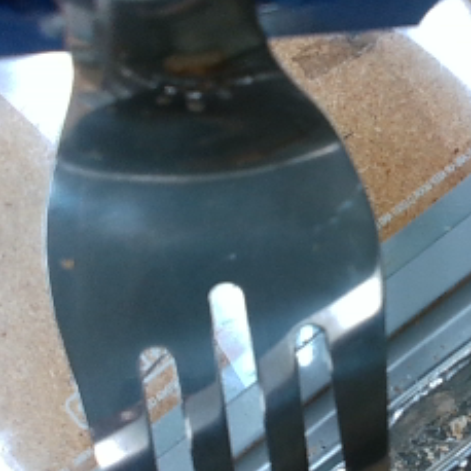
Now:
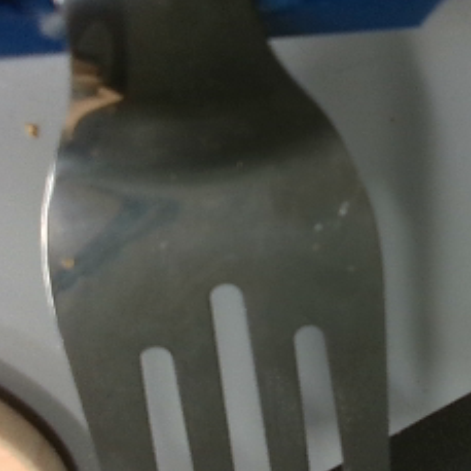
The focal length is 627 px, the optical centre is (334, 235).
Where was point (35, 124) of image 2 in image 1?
out of view
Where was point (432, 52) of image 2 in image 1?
out of view
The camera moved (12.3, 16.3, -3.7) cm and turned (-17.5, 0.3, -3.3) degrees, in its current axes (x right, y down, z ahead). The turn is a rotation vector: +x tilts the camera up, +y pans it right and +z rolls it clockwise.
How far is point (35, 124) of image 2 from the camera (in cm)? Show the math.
Match in image 1: out of view, so can't triangulate
Estimated depth ≈ 12.0 cm
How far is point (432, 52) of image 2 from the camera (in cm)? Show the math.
Match in image 1: out of view, so can't triangulate
Estimated depth ≈ 11.9 cm
